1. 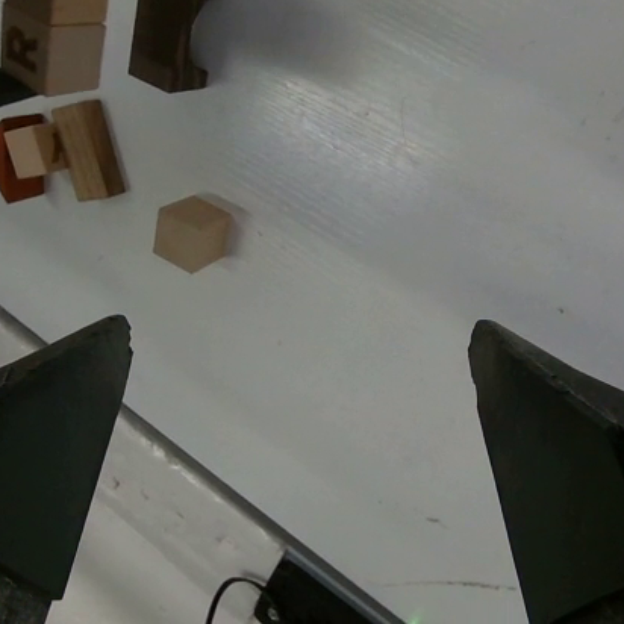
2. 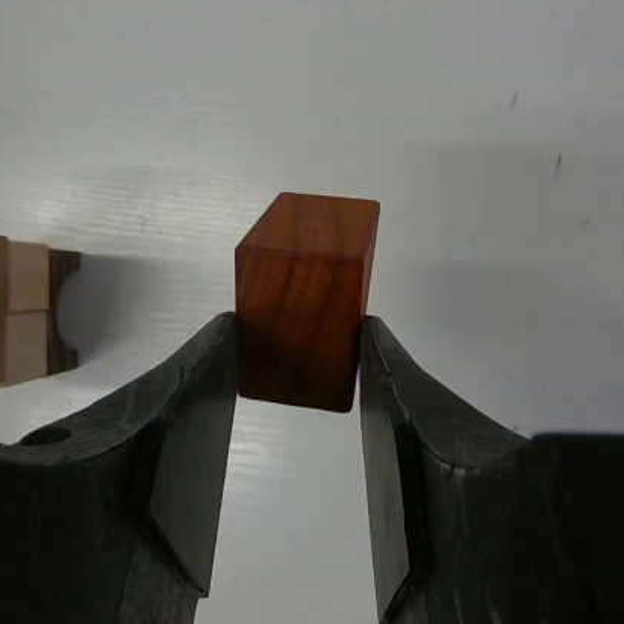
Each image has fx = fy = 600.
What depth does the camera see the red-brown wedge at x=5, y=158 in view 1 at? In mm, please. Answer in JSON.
{"result_mm": 380}

